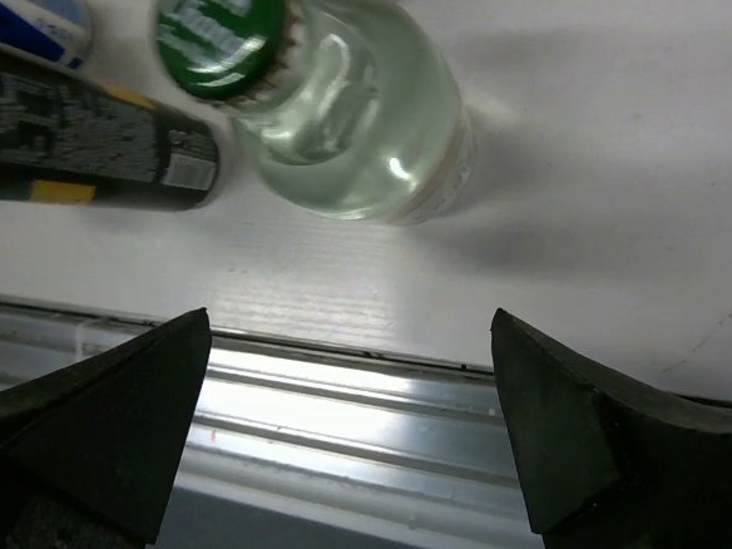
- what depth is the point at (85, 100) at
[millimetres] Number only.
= 189
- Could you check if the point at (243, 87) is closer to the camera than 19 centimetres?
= yep
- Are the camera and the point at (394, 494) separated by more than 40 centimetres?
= nope
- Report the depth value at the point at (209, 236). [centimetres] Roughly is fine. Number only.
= 28
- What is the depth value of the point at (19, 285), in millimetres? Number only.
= 328
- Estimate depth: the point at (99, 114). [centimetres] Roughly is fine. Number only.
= 19
